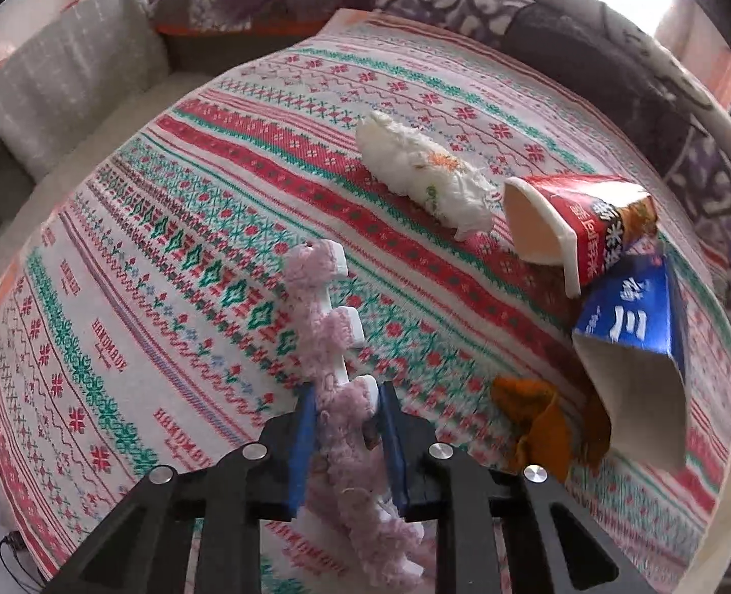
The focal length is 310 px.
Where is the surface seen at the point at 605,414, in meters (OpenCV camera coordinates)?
(0.121, 0.055, 0.114)

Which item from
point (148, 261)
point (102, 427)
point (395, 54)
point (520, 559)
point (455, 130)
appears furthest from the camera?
point (395, 54)

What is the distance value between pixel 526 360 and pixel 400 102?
0.634 ft

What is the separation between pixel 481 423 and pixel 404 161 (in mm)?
128

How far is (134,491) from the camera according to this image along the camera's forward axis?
49mm

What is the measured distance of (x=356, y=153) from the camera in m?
0.177

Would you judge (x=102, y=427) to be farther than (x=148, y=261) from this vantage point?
No

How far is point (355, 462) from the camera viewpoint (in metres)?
0.103

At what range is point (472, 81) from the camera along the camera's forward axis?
21.8cm

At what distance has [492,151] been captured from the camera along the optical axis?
7.12 inches

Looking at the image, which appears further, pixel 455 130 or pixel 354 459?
pixel 455 130

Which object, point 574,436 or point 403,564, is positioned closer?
point 403,564

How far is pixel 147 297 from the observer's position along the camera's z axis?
5.32 inches

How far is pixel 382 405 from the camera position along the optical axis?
10.3 cm

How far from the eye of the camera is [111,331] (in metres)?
0.127

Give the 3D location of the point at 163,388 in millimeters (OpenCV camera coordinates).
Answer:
(-93, 41, 118)

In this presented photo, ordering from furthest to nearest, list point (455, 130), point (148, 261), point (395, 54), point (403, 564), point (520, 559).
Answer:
1. point (395, 54)
2. point (455, 130)
3. point (148, 261)
4. point (403, 564)
5. point (520, 559)

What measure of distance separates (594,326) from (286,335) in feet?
0.417

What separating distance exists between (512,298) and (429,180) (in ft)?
0.232

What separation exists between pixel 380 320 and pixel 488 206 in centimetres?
7.5

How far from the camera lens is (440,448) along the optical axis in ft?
0.253

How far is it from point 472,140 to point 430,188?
79 mm

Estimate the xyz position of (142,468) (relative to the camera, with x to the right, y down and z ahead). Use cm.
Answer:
(-10.4, 7.9, 10.1)
